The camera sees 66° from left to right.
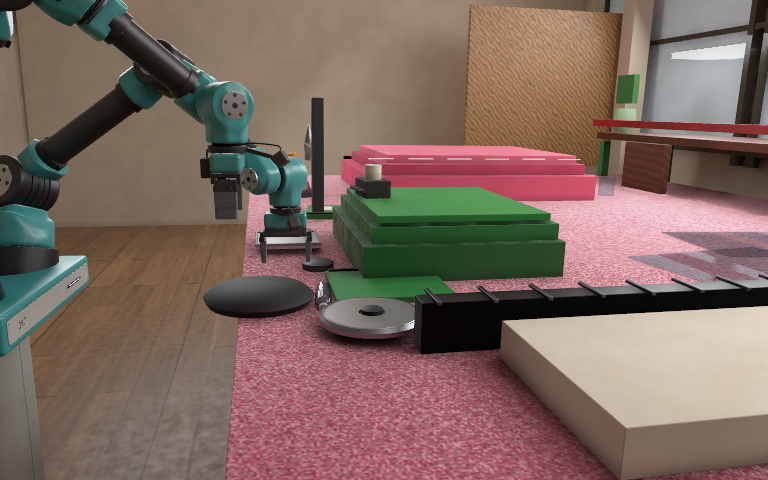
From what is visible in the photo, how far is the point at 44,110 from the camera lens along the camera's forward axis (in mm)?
5726

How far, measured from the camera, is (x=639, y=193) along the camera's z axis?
150.31 inches

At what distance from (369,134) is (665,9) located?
301.2 cm

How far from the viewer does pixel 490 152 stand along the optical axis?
145.84 inches

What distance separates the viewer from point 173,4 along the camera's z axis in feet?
18.897

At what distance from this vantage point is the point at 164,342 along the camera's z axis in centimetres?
311.7

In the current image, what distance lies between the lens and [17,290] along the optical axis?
4.079 feet

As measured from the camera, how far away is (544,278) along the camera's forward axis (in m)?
1.804

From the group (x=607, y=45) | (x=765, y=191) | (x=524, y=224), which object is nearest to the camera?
(x=524, y=224)

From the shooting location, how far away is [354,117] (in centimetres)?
634.1

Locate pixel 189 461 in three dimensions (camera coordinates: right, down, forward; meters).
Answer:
(-0.677, 0.771, 2.076)

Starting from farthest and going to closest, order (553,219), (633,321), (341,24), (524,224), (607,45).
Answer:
(341,24)
(607,45)
(553,219)
(524,224)
(633,321)

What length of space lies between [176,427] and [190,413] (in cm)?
11.1

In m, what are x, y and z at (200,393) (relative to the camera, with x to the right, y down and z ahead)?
(-0.790, 0.661, 2.570)

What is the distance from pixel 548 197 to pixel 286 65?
365.2cm

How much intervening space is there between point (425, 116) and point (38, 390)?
15.786 feet

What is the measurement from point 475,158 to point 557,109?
2.484m

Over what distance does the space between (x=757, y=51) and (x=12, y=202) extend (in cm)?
480.2

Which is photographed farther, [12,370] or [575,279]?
[575,279]

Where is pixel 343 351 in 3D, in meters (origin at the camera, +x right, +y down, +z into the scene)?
(-0.083, 0.230, 1.229)

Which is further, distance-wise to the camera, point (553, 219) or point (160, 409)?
point (553, 219)

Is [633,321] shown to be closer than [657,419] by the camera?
No

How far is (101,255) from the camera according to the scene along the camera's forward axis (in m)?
4.891
